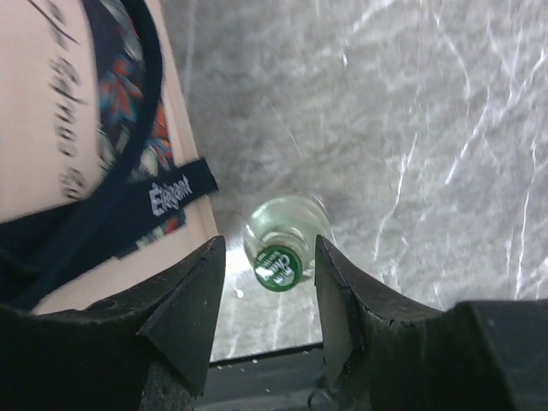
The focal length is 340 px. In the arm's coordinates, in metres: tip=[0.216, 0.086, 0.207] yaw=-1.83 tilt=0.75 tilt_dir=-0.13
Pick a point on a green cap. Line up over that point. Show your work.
Green cap: at (278, 265)
Spot straight below the gripper: (288, 215)
Gap right in the picture ≈ 0.000 m
Gap up in the picture ≈ -0.021 m
Picture right, in the arm's axes = (cos(yaw), sin(yaw)) = (cos(-1.83), sin(-1.83)) = (-0.256, -0.967)
Picture up, in the arm's axes = (-sin(yaw), cos(yaw)) = (0.967, -0.256)
Move = gap right × picture right + gap up × picture up = 0.000 × (-0.256, -0.967) + (-0.021) × (0.967, -0.256) = (-0.020, 0.005) m
New position = tip + move = (0.216, 0.086) + (-0.020, 0.005) = (0.196, 0.091) m
Distance to move = √((-0.020)² + 0.005²) = 0.021 m
Lined up before the move (within 0.02 m)? 0.021 ≥ 0.02, so no
